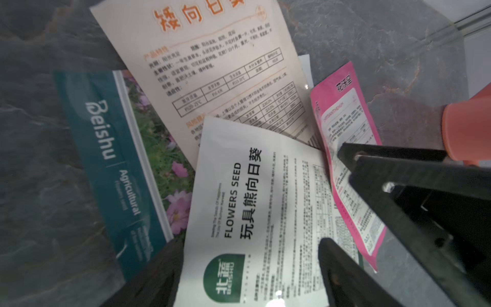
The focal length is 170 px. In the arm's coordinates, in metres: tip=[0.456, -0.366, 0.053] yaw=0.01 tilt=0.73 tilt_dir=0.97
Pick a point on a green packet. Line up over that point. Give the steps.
Green packet: pixel (138, 170)
Going straight down, the gripper lands at: (239, 241)
Error right in the image ≈ -0.056 m
Error up in the image ≈ 0.041 m
Image right, in the arm's axes = (cos(yaw), sin(yaw)) = (cos(0.01), sin(0.01)) = (1.000, 0.010)
Image up, in the arm's axes = (-sin(yaw), cos(yaw)) = (-0.010, 1.000)
Move = error right × image right + error up × image up = -0.056 × (1.000, 0.010) + 0.041 × (-0.010, 1.000) = (-0.056, 0.040) m
Goal = tip + move = (0.456, -0.366) + (-0.056, 0.040) = (0.400, -0.326) m
Distance to move = √((-0.056)² + 0.040²) = 0.069 m
Lined up already (within 0.02 m)? 0.069 ≥ 0.02, so no
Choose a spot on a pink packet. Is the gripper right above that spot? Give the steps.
Pink packet: pixel (343, 117)
Going straight down, the gripper lands at: (239, 241)
Error right in the image ≈ 0.118 m
Error up in the image ≈ 0.090 m
Image right, in the arm's axes = (cos(yaw), sin(yaw)) = (cos(0.01), sin(0.01)) = (1.000, 0.010)
Image up, in the arm's axes = (-sin(yaw), cos(yaw)) = (-0.010, 1.000)
Move = error right × image right + error up × image up = 0.118 × (1.000, 0.010) + 0.090 × (-0.010, 1.000) = (0.117, 0.091) m
Goal = tip + move = (0.456, -0.366) + (0.117, 0.091) = (0.573, -0.275) m
Distance to move = √(0.117² + 0.091²) = 0.148 m
Lined up (within 0.02 m)? 0.148 ≥ 0.02, so no
